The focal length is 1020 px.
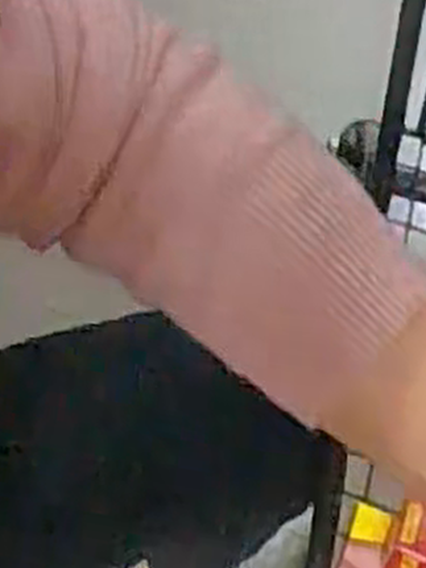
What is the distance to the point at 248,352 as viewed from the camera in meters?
0.36

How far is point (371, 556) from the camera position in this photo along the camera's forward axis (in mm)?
637

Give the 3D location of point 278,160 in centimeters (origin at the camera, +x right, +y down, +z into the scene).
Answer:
(2.2, -4.1, 33.7)

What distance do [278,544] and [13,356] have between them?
0.48 metres

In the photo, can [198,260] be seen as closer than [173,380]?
Yes

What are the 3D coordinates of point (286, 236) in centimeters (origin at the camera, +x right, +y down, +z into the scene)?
(2.4, -1.6, 33.6)

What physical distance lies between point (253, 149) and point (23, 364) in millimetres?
341

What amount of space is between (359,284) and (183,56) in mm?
100

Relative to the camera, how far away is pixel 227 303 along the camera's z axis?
0.35 metres

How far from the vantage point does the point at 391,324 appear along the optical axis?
333 millimetres

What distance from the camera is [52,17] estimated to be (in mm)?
317

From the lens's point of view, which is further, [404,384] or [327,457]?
[327,457]

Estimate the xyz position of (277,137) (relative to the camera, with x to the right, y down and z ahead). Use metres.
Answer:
(0.022, -0.049, 0.338)

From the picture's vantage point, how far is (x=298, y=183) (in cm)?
33.7

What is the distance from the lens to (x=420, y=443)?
1.077 ft

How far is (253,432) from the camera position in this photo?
651mm

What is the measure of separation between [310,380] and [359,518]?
0.32 metres

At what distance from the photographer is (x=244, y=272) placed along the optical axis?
1.123 feet

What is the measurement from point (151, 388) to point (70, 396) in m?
0.05

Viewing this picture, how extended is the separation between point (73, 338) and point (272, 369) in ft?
0.99

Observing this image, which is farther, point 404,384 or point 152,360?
point 152,360
